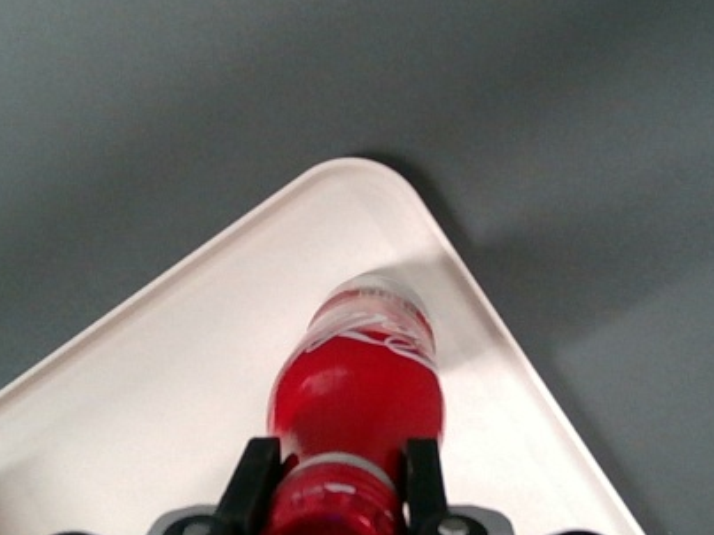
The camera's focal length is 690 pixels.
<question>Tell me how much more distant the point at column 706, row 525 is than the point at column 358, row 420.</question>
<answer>Approx. 13.8 centimeters.</answer>
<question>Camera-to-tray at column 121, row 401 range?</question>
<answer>Approx. 33.4 centimeters.</answer>
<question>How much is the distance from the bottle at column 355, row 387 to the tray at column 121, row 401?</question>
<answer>Approx. 20.3 centimeters.</answer>
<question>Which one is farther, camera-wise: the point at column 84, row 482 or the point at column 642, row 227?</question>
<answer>The point at column 84, row 482.</answer>
